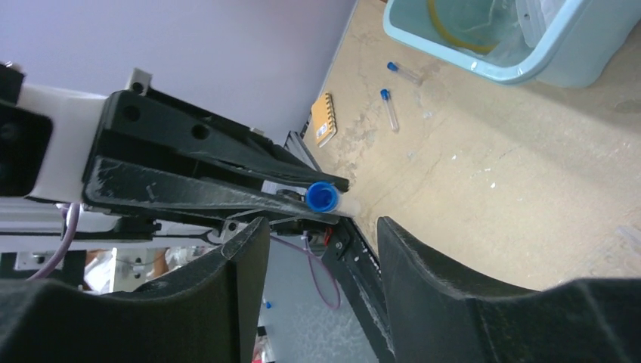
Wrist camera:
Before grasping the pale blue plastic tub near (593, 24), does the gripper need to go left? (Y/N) N
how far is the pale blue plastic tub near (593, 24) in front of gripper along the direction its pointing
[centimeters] 17.4
